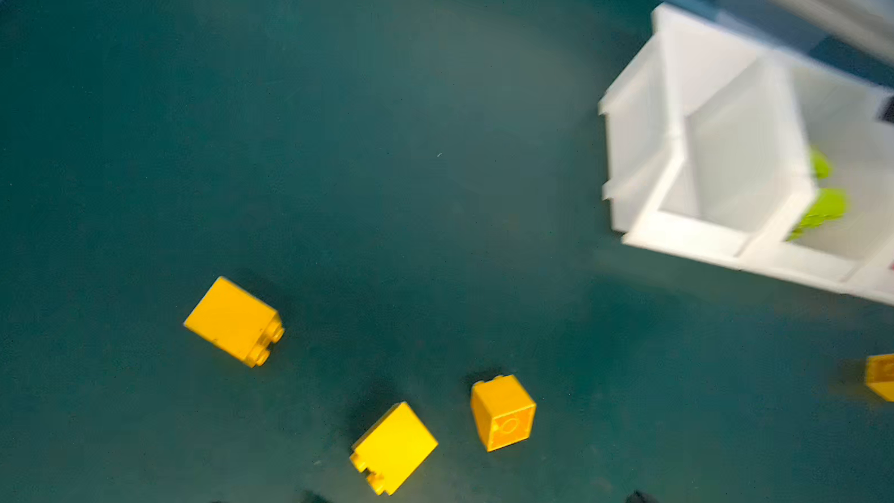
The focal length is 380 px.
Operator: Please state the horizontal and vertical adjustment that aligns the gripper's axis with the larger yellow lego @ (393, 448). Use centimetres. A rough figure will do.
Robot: 2 cm to the left, then 9 cm down
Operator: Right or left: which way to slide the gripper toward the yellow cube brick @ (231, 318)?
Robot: left
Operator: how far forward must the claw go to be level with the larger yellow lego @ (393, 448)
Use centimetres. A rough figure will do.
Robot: 9 cm
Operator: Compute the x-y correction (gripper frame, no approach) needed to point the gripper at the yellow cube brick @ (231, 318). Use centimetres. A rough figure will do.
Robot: 11 cm to the left, then 3 cm down
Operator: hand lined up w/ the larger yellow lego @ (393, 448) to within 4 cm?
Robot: no
